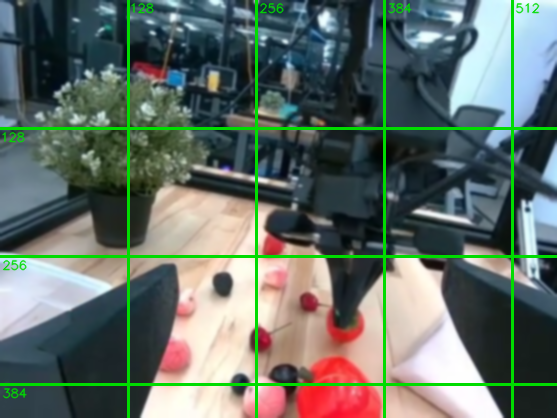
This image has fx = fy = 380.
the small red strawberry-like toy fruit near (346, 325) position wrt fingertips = Right 5.9 cm / down 17.1 cm / forward 20.7 cm.
